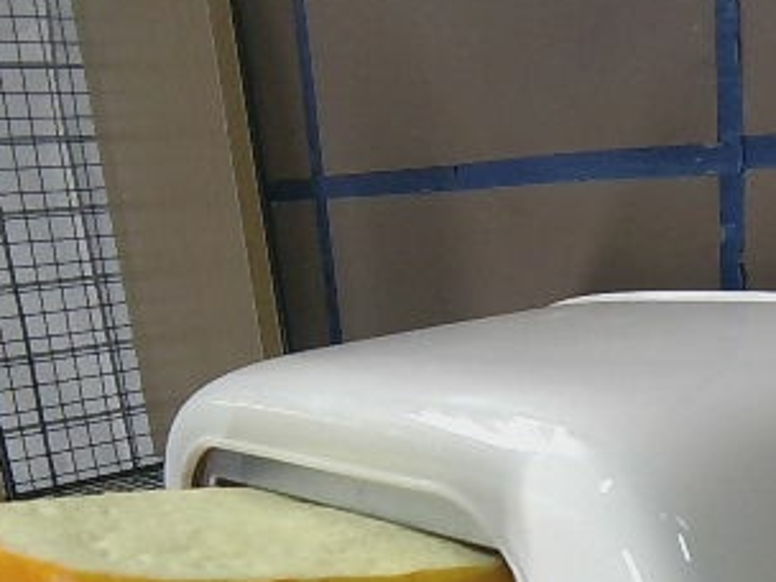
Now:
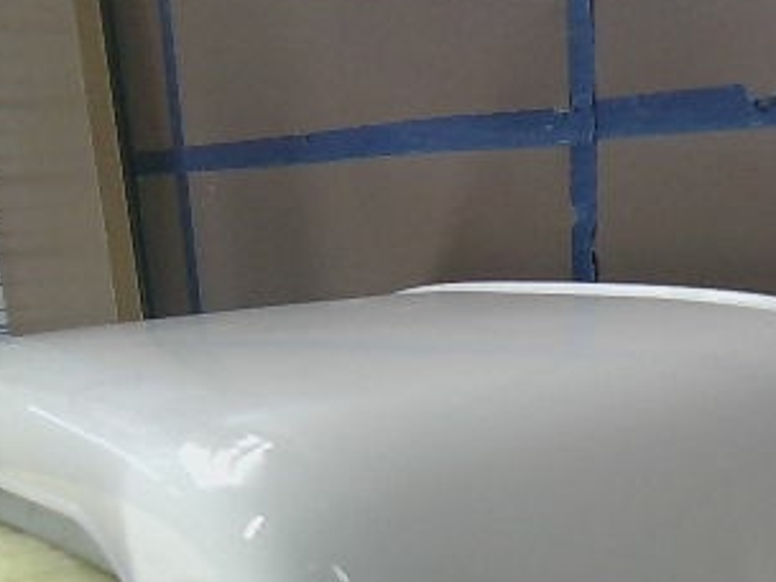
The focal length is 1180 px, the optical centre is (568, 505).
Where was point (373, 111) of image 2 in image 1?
[524, 145]
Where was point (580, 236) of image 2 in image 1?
[728, 251]
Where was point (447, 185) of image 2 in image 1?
[598, 208]
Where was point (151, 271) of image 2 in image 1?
[287, 289]
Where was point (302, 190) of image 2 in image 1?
[449, 213]
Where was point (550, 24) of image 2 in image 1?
[699, 73]
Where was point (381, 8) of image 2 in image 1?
[533, 57]
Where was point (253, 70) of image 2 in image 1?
[400, 108]
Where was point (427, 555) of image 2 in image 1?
[742, 508]
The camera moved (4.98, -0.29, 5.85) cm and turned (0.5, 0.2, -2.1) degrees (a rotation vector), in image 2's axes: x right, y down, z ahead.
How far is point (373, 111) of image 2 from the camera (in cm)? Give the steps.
In image 1: (524, 145)
Lens distortion: small
With the camera's turn undone = (524, 145) rotated by (-0.5, -0.2, 2.1) degrees = (533, 155)
Parallax in x = 533 - 373 = 160 px
Pixels from centre = 533 - 568 = -35 px
Depth = (focal length × move right - pixels from centre × move ahead) / parallax = (1180 × 4.98 - (-35) × 5.85) / 160 = (5876.4 - (-204.75)) / 160 = 6081.15 / 160 = 38.0 cm
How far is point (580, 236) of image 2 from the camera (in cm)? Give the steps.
In image 1: (728, 251)
Lens distortion: small
With the camera's turn undone = (728, 251) rotated by (-0.5, -0.2, 2.1) degrees = (733, 268)
Parallax in x = 733 - 580 = 153 px
Pixels from centre = 733 - 568 = 165 px
Depth = (focal length × move right - pixels from centre × move ahead) / parallax = (1180 × 4.98 - 165 × 5.85) / 153 = (5876.4 - 965.25) / 153 = 4911.15 / 153 = 32.1 cm
